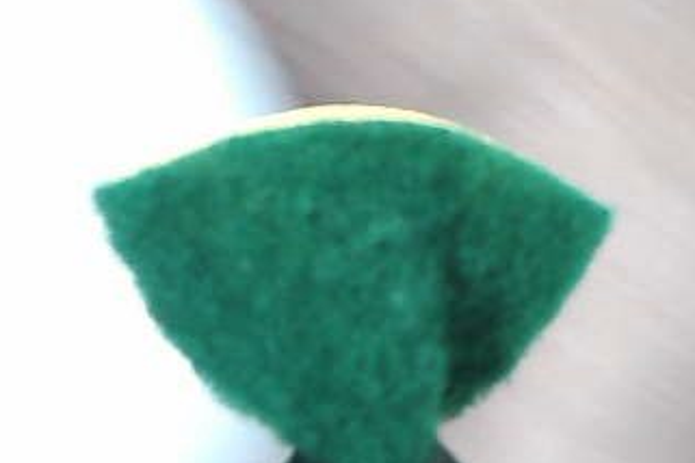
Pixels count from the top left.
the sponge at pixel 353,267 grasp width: 5.1 cm
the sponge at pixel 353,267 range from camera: 12.1 cm
